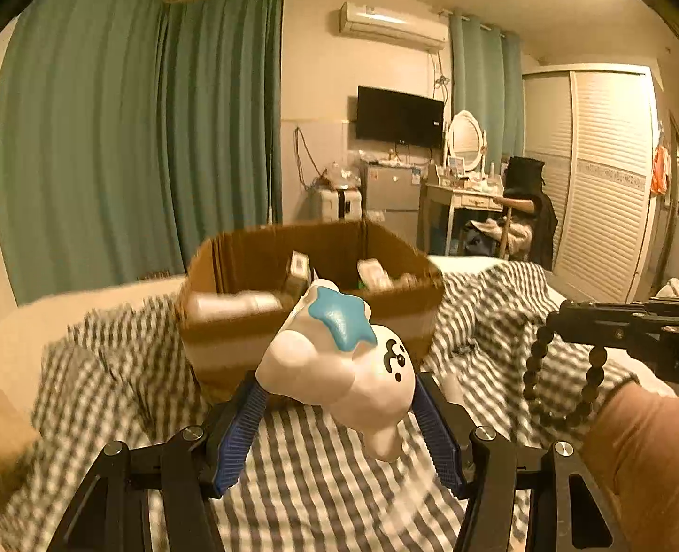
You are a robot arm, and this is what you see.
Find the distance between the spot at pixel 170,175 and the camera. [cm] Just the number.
178

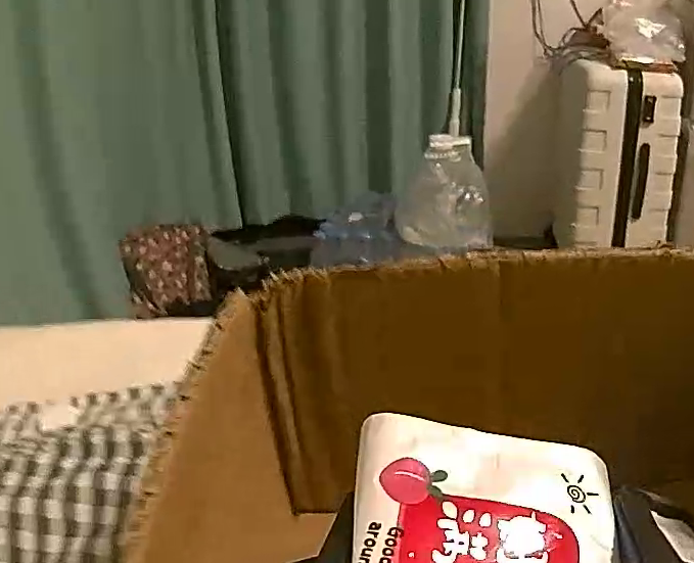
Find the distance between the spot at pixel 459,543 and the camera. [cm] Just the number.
9

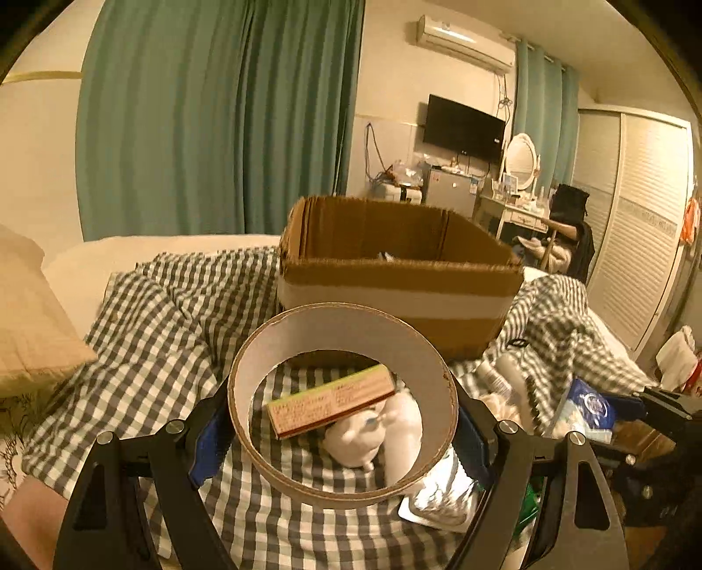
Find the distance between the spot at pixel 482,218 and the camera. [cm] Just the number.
189

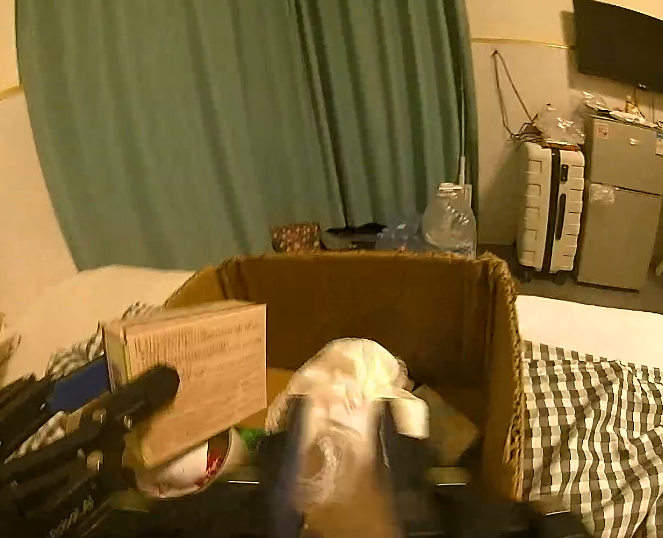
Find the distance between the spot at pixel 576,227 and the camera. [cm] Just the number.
129

